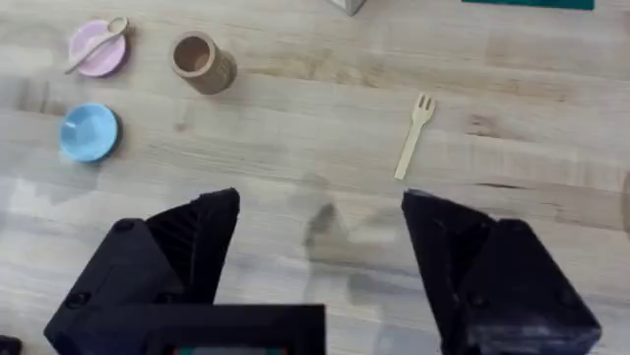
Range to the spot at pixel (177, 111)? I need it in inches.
19
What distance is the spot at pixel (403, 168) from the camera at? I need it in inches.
17
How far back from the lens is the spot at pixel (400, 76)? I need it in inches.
18
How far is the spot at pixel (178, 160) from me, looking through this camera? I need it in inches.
18
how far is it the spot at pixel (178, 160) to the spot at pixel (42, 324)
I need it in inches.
10
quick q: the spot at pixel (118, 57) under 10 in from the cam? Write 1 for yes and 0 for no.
0
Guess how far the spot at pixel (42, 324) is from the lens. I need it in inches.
18
